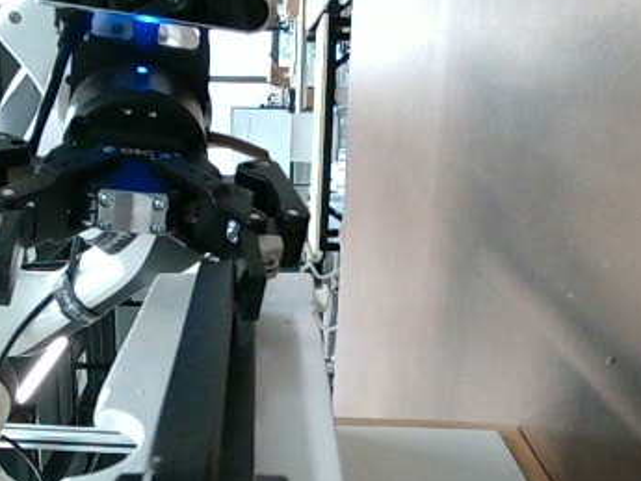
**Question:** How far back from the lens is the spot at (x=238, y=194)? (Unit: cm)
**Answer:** 34 cm

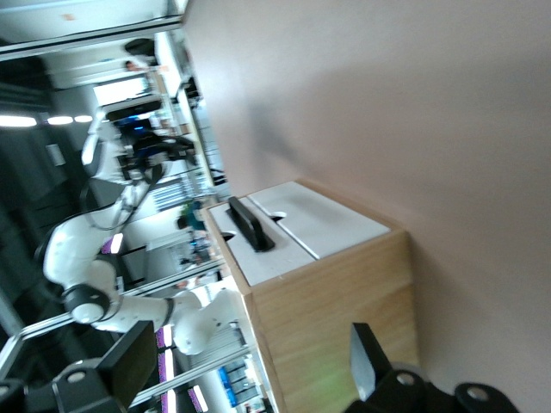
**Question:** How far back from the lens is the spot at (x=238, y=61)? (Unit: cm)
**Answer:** 82 cm

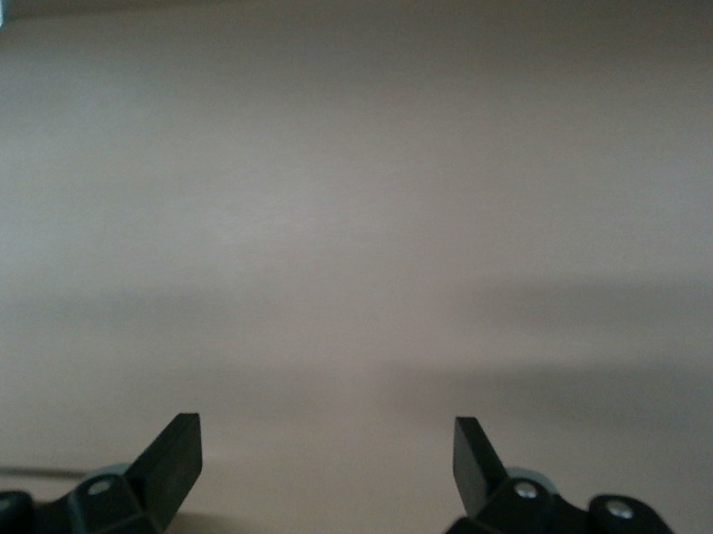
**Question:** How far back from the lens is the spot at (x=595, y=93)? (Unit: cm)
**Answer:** 28 cm

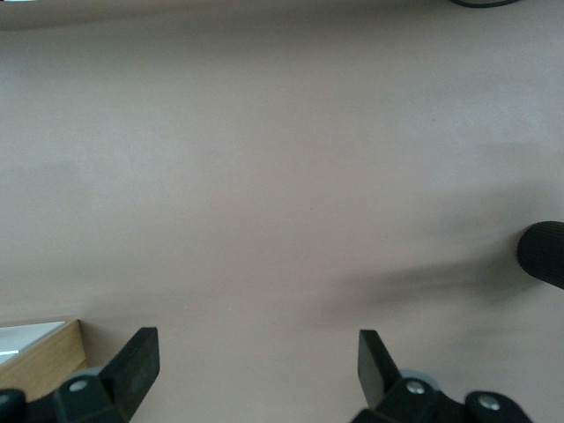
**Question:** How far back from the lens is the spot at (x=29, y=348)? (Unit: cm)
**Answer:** 49 cm

